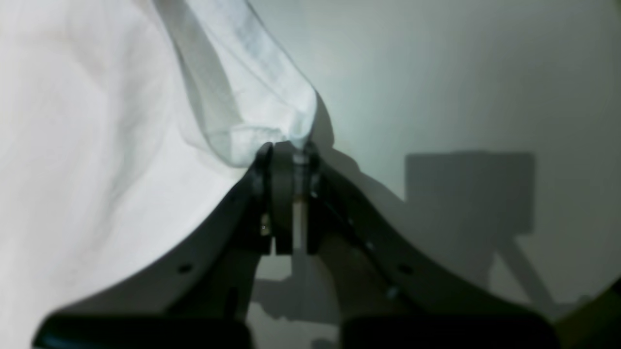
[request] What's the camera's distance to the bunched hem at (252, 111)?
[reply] It's roughly 11.9 cm from the lens.
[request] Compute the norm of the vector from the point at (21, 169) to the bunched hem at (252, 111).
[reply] My estimate is 15.2 cm.
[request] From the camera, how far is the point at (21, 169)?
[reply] I'd estimate 15.4 cm.
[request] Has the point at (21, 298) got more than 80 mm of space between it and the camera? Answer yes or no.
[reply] yes
